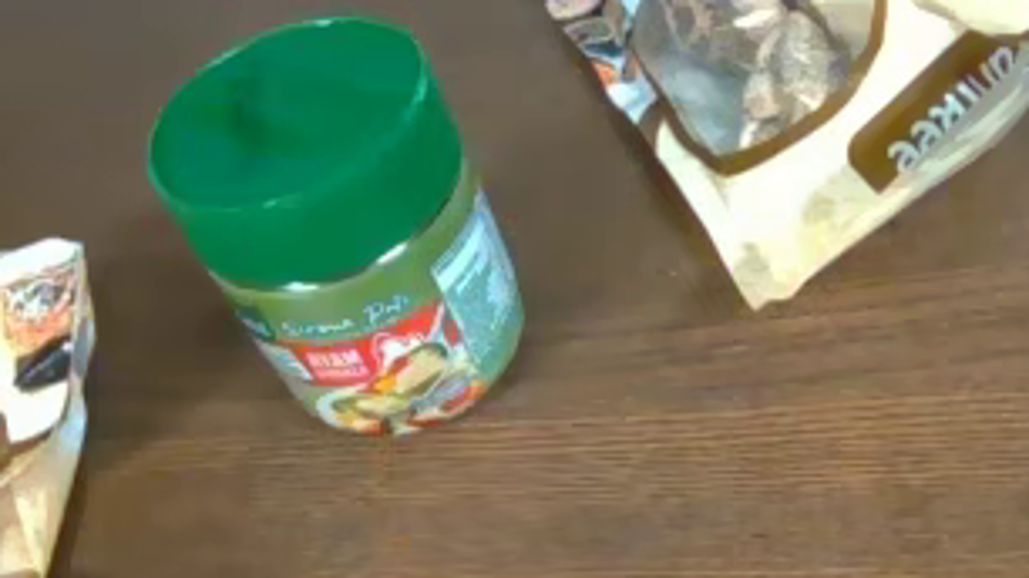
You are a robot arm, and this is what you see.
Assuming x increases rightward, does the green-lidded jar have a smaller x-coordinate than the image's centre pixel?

yes

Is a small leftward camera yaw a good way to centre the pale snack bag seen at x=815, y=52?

no

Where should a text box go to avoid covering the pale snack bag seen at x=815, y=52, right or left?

left

